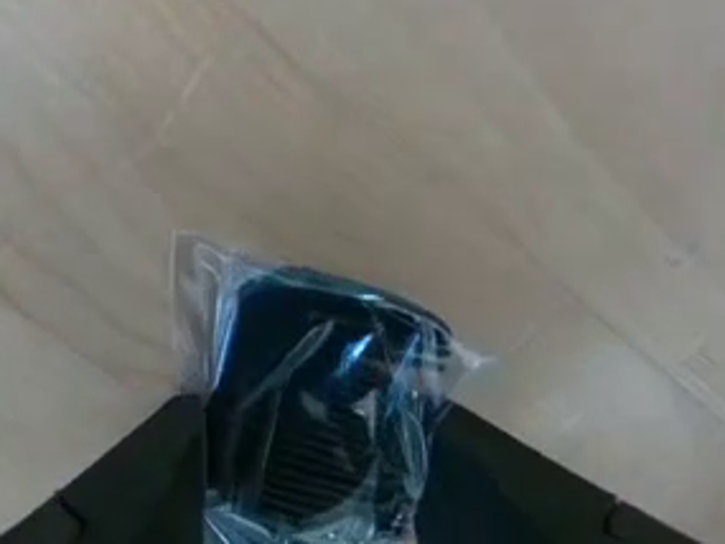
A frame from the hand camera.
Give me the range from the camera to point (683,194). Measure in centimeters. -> 9.3
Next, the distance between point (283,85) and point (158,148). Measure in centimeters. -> 1.4
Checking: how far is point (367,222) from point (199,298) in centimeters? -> 2.0
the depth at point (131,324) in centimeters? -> 8.9
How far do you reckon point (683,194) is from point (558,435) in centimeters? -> 3.1
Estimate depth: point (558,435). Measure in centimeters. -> 10.3
